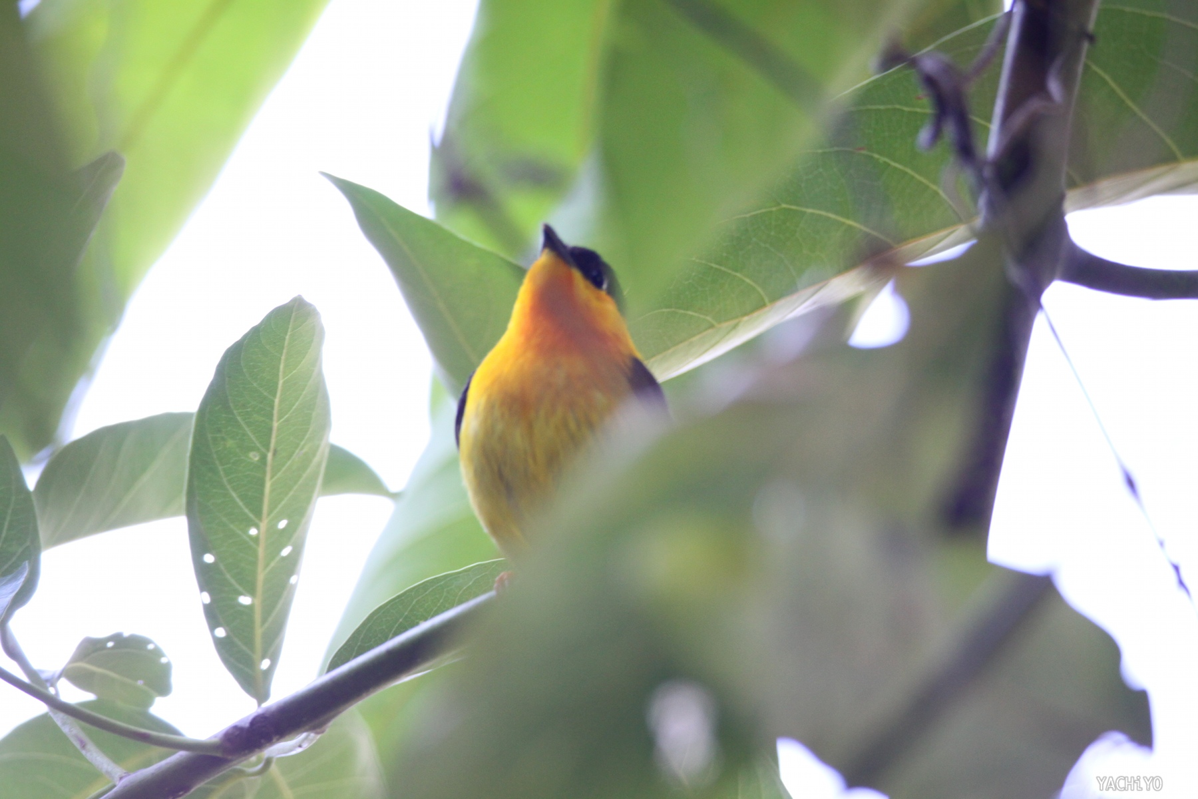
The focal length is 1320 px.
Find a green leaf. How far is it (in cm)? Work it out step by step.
Pixel: (259, 484)
Opposite edges: (237, 682), (277, 308)
Size in the image = sqrt((277 - 237)^2 + (682 - 308)^2) = 376 px
True size ≈ 7.8 cm
Distance = focal length * true size / size in the image = 1320 * 7.8 / 376 = 27.4 cm
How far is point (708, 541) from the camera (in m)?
0.14
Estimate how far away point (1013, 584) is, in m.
0.14
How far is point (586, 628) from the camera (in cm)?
13.3
